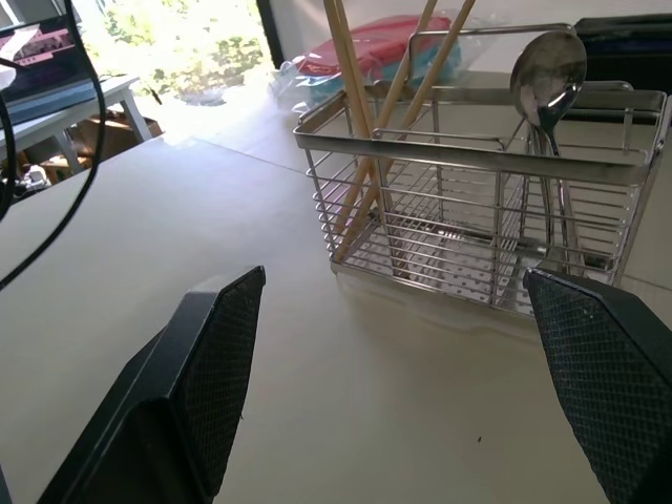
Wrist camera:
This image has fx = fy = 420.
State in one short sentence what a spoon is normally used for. A spoon is normally used for scooping, stirring or eating food.
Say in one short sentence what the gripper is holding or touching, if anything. The gripper is open and doesn't appear to be holding anything.
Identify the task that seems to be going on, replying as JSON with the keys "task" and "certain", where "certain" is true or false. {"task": "possibly picking up or placing utensils at the wire basket", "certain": false}
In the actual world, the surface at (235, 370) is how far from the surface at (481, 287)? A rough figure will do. Approx. 0.27 m.
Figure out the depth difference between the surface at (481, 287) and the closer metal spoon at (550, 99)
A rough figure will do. Approx. 0.08 m.
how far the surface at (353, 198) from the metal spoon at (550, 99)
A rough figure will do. Approx. 0.14 m.
